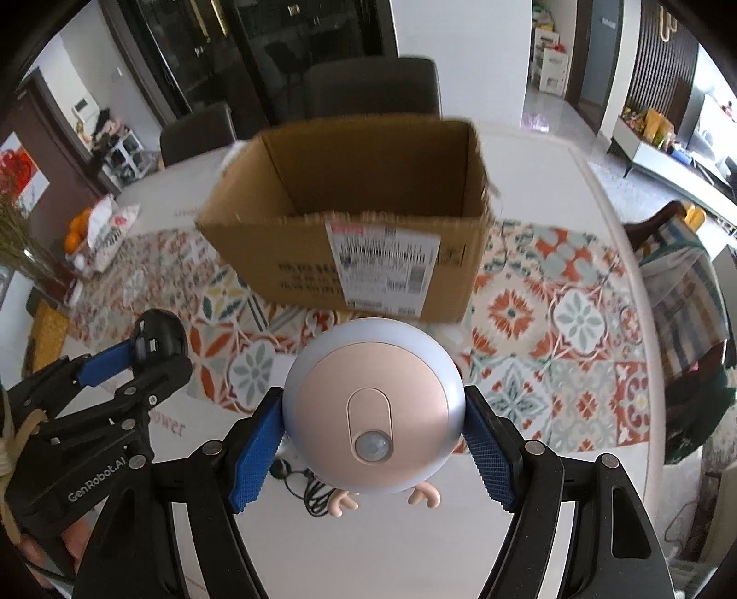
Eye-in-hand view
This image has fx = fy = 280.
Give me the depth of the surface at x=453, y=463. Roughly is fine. Around 9 in.
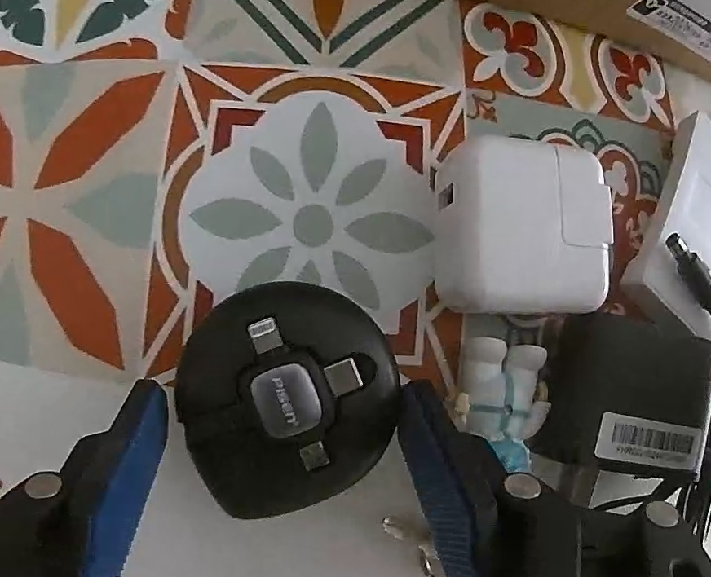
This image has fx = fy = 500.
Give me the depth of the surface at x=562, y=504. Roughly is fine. Around 3 in.
